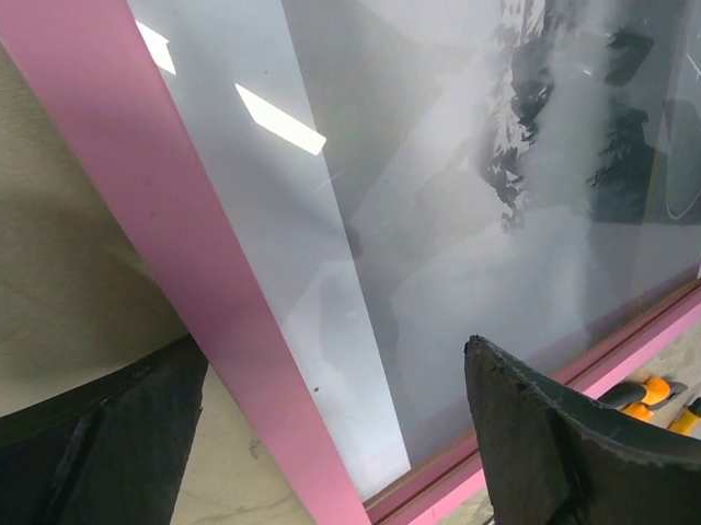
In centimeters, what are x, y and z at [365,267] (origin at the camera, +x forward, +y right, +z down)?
(16.1, 0.5, 0.2)

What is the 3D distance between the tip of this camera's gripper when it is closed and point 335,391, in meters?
0.044

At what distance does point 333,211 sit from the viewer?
0.143m

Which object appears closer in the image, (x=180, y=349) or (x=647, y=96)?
(x=180, y=349)

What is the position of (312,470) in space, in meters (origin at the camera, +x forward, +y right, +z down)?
(0.188, -0.015, 0.084)

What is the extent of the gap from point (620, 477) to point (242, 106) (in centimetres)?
10.6

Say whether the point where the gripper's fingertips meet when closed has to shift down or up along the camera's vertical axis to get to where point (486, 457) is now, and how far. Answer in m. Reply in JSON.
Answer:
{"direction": "down", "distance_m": 0.025}

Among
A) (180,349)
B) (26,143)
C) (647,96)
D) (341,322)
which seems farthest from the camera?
(647,96)

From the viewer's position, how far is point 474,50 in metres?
0.138

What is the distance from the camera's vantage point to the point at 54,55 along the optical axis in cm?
8.6

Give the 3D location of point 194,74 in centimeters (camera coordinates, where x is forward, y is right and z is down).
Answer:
(10.7, -3.5, -4.2)

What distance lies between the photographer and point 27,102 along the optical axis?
9.8 cm

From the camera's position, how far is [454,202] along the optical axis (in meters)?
0.166

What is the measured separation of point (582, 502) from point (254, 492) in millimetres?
164

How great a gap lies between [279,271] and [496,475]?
0.268ft

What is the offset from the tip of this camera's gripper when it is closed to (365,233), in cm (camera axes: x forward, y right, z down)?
(0.5, 0.9, -3.5)

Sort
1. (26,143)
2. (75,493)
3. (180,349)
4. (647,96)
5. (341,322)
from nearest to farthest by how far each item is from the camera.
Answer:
(75,493)
(26,143)
(180,349)
(341,322)
(647,96)

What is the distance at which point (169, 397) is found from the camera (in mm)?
117

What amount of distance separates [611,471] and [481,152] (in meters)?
0.118

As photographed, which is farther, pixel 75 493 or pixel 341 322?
pixel 341 322

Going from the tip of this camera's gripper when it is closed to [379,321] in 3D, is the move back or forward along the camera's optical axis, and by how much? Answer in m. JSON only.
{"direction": "forward", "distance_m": 0.029}

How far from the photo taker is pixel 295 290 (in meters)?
0.151

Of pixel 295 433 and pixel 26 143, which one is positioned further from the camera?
pixel 295 433

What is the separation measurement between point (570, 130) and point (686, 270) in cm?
19.5

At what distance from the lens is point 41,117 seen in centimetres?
10.0

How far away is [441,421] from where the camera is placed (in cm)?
23.8

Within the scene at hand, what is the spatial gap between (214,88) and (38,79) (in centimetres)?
3.5
